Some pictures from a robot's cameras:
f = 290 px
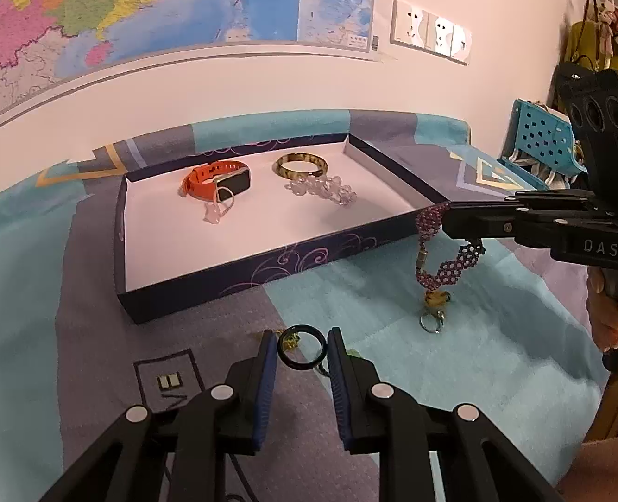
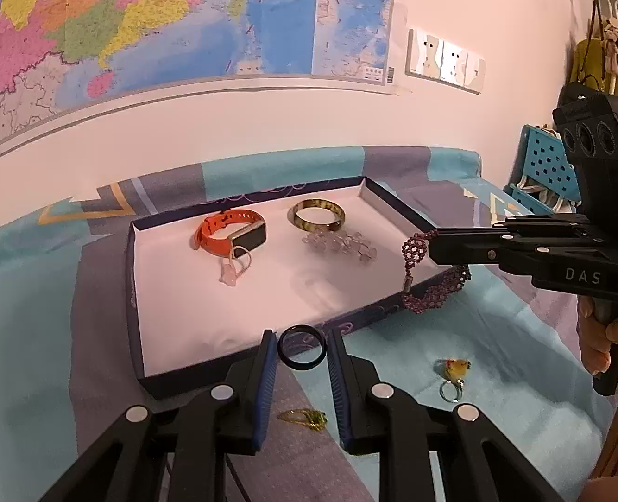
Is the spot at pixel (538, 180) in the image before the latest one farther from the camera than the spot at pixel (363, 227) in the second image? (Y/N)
Y
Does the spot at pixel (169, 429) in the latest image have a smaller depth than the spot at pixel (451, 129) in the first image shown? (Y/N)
Y
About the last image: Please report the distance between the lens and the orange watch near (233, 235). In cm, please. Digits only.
25.4
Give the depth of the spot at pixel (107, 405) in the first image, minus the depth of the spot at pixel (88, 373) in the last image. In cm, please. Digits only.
-3.3
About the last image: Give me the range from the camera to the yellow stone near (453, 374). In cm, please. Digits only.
17.7
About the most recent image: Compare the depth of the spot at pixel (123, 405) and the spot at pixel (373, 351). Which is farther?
spot at pixel (373, 351)
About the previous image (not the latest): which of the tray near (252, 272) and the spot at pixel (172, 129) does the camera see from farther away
spot at pixel (172, 129)
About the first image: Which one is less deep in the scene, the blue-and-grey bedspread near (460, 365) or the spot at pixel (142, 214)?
blue-and-grey bedspread near (460, 365)
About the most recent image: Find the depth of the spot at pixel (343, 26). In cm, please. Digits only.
31.5
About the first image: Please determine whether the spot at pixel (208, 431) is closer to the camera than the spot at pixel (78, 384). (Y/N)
Y
